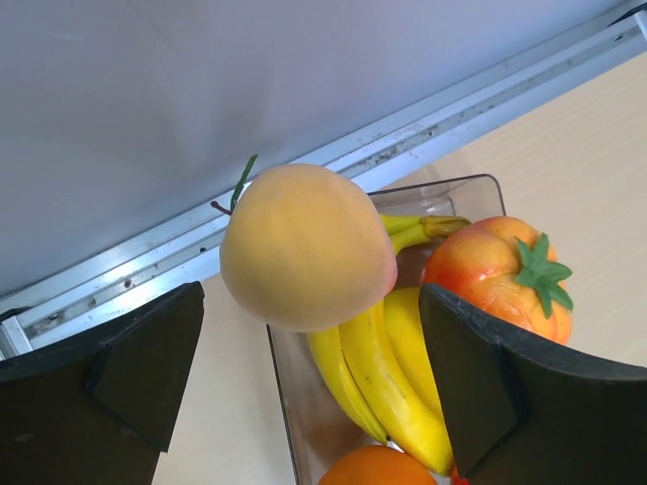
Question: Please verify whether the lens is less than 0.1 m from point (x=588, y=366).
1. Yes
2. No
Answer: 1.

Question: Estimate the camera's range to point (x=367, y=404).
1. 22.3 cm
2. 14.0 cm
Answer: 1.

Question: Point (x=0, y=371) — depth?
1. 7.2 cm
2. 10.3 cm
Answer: 1.

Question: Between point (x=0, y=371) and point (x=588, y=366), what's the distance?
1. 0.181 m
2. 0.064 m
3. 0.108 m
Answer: 3.

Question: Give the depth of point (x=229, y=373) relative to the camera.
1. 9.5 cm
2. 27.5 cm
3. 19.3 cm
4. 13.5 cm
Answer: 2.

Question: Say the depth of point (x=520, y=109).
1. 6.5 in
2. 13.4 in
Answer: 2.

